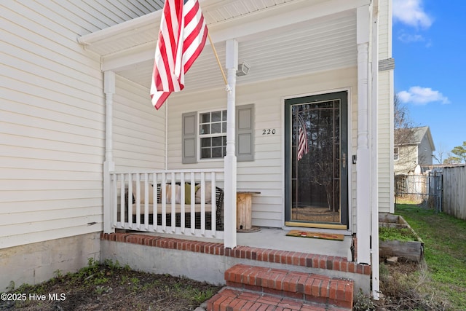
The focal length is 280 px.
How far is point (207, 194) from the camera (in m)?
4.371
